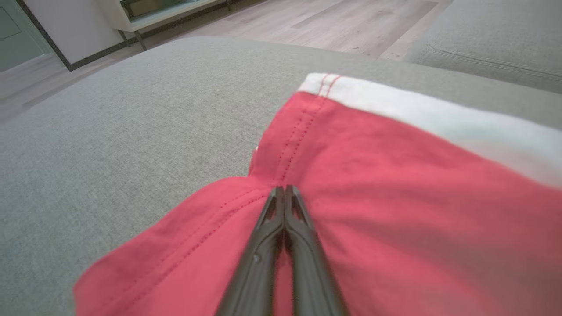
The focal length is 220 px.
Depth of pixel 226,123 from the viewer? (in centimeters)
17.0 centimeters
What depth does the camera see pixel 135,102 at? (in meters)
0.224 meters
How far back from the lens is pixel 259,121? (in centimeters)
16.6 centimeters
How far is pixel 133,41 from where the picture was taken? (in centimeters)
164.2 centimeters
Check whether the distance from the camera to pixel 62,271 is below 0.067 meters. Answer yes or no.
No
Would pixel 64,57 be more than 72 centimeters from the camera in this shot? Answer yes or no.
Yes
